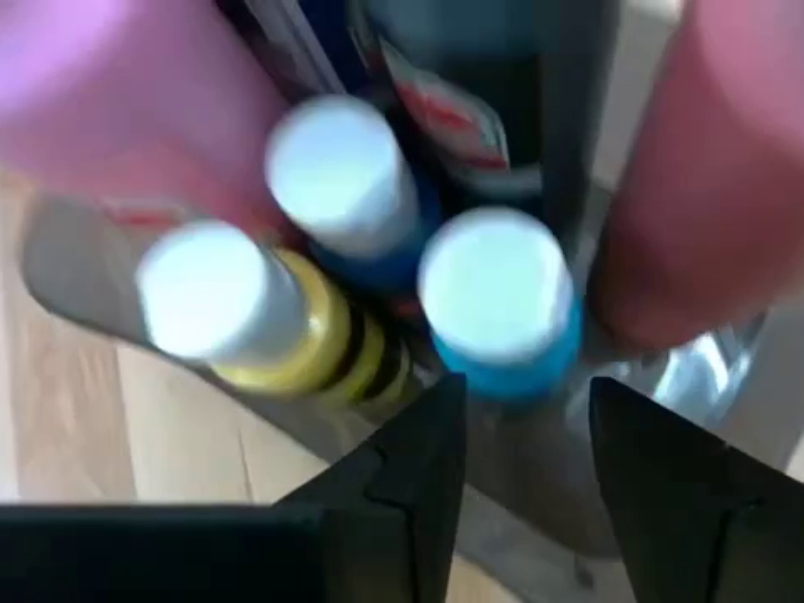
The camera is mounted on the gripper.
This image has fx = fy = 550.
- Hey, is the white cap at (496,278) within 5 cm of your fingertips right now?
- Yes.
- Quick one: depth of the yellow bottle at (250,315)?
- 10.2 cm.
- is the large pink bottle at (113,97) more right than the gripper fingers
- No.
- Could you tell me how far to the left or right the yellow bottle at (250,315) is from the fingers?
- Left by 5.4 cm.
